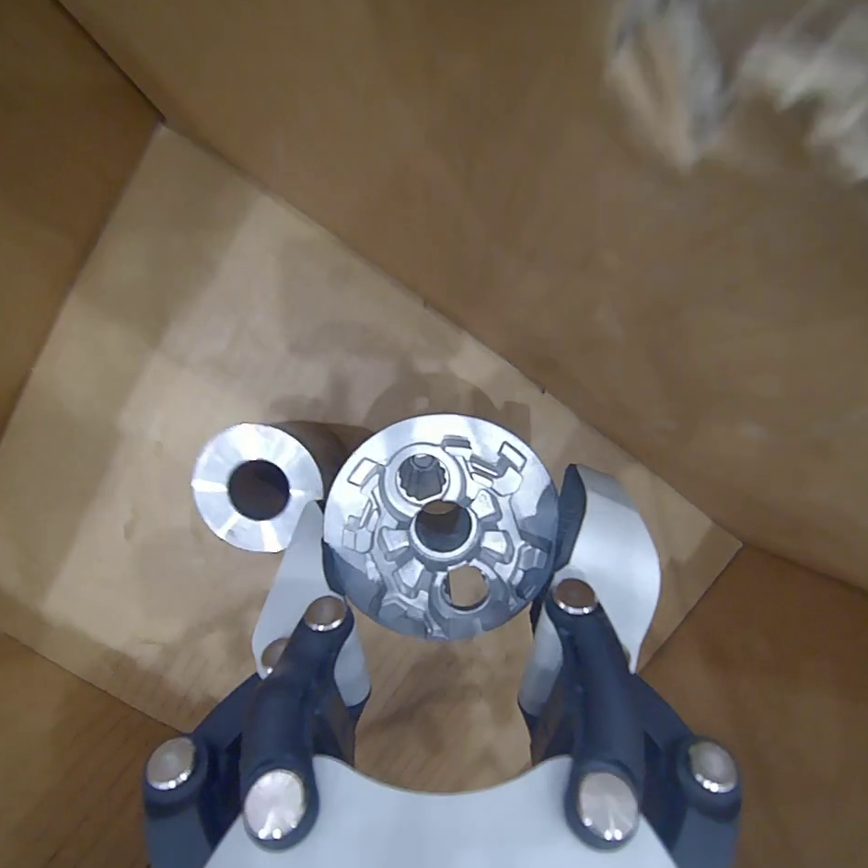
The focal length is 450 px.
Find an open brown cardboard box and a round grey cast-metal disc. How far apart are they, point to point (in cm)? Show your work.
Open brown cardboard box: at (531, 271), depth ≈ 8.7 cm
Round grey cast-metal disc: at (432, 583), depth ≈ 10.5 cm
Difference in the image plane ≈ 6.9 cm
Depth difference = 10.5 − 8.7 = 1.8 cm
Distance = √(difference in the image plane² + depth difference²) = √(6.9² + 1.8²) = 7.1 cm
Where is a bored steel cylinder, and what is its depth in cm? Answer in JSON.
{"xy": [253, 487], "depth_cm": 13.6}
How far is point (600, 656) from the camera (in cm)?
7.6
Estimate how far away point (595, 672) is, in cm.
7.4
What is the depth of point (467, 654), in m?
0.198
